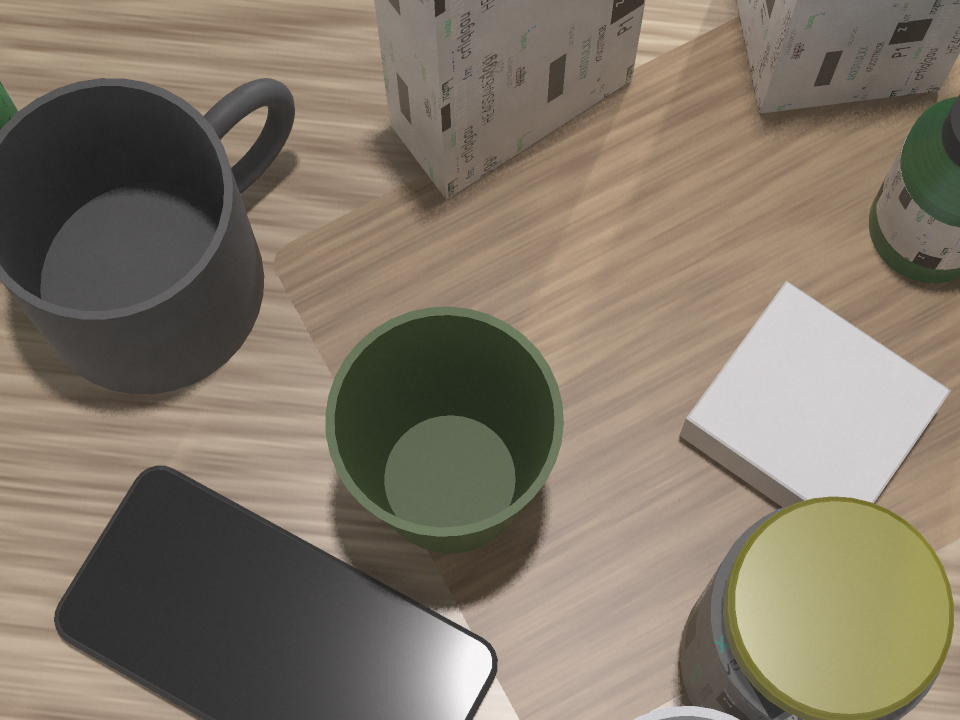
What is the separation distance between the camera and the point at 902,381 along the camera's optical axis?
0.649 metres

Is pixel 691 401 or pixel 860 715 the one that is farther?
pixel 691 401

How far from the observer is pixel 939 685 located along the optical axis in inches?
25.28

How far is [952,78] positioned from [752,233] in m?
0.105

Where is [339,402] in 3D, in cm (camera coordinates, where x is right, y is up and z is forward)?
(-4.6, -1.4, 58.9)

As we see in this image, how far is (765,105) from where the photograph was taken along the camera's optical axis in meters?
0.701

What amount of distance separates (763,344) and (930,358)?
7.1cm

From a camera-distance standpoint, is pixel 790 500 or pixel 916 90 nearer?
pixel 790 500

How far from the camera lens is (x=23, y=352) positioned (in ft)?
2.236

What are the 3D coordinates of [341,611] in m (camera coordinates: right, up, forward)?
(-0.050, -0.090, 0.643)

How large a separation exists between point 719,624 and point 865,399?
5.39 inches

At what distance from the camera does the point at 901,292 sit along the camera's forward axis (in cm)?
68.6

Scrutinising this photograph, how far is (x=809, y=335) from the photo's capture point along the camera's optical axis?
0.655 m

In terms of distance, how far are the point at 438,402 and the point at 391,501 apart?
4.0cm

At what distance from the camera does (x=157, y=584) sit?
2.119 ft

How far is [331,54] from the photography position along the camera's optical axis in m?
0.718

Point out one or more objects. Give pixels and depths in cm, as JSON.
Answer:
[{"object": "phone", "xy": [259, 618], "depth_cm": 64.2}, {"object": "cup", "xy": [444, 425], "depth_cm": 66.7}]

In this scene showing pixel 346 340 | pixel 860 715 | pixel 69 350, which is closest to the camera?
pixel 860 715
